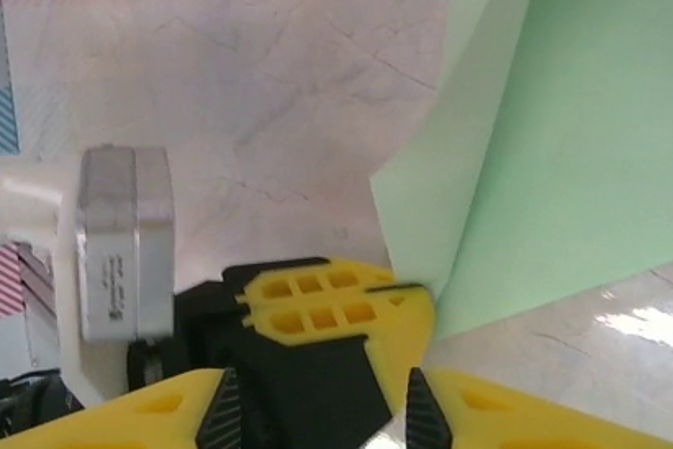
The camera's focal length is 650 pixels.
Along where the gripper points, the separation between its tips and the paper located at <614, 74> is 9.5 centimetres.
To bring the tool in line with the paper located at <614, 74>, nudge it right.
